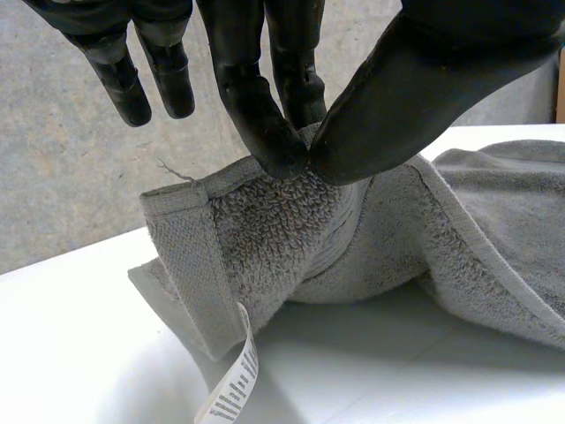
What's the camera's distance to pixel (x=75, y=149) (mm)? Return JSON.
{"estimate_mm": 568}
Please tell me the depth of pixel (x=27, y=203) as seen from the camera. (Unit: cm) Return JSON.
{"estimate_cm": 55.1}
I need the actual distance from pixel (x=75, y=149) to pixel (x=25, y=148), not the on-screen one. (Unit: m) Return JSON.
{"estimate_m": 0.068}
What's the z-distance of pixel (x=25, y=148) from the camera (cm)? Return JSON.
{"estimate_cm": 53.6}
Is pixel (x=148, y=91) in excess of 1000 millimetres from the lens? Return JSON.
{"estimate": false}
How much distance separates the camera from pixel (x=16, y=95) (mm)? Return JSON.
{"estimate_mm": 518}
